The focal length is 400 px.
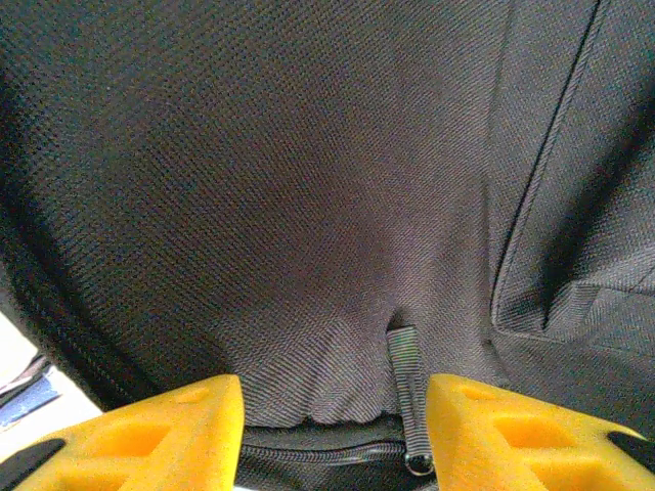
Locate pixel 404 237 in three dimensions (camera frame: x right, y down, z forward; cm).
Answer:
(2.2, -0.2, 11.6)

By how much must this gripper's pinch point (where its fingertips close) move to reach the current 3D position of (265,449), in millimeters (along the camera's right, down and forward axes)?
(-19, 21, 15)

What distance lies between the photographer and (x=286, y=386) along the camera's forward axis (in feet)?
0.338

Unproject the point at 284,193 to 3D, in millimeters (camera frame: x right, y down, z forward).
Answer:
(-10, -12, 95)

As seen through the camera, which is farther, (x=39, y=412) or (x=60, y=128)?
(x=39, y=412)

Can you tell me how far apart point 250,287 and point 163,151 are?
35 millimetres

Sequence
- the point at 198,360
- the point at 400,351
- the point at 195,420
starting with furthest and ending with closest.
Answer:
the point at 400,351, the point at 198,360, the point at 195,420

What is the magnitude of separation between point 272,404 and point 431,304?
5.8 cm

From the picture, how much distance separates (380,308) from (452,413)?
0.045 m

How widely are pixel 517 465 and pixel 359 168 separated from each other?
0.071 meters

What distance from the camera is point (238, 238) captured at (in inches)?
3.61

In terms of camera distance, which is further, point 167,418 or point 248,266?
point 248,266

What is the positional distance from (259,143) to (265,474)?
0.088 meters

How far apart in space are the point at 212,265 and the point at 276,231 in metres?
0.017

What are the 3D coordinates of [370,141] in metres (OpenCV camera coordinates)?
(0.011, -0.026, 0.103)

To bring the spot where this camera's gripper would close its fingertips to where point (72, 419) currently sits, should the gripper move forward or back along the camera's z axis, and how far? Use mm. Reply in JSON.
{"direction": "forward", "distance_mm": 46}

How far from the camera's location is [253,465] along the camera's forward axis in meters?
0.108

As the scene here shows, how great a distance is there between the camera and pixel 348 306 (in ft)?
0.362

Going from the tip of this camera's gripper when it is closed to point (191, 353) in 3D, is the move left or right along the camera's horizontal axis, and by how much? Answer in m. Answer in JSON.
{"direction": "left", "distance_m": 0.033}

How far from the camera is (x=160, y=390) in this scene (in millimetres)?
91

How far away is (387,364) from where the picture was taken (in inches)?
4.93

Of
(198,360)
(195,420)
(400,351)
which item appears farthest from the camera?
(400,351)

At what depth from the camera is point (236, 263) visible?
92 millimetres

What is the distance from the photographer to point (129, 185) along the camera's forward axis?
0.265 feet

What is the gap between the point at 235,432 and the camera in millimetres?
89

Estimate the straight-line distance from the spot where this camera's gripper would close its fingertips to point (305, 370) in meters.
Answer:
0.014
